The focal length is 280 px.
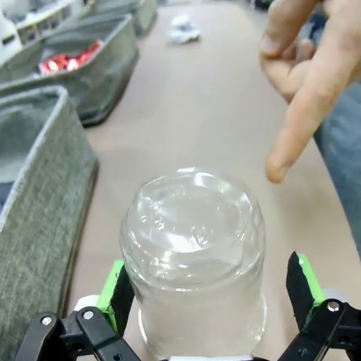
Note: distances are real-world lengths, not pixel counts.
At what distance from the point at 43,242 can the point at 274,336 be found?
170 mm

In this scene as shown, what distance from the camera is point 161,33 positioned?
24.98 inches

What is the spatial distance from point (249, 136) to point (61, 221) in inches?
8.49

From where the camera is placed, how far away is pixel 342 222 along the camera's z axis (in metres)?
0.218

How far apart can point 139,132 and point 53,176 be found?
15.2 centimetres

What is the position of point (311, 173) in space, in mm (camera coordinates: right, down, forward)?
(129, -8, 263)

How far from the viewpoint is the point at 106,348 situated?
0.266 ft

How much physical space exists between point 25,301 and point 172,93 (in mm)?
335

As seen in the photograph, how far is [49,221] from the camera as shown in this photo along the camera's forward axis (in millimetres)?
192

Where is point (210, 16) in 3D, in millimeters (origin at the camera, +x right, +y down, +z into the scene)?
(85, -471, 728)

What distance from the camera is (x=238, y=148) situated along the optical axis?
0.299m

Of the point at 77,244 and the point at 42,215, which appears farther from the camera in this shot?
the point at 77,244

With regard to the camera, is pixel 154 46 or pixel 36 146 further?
pixel 154 46

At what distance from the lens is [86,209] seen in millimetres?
260

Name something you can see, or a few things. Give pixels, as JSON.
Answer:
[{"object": "clear plastic cup", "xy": [192, 257]}]

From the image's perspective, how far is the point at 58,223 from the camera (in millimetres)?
205

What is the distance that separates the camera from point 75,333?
91 mm

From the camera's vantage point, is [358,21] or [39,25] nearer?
[358,21]
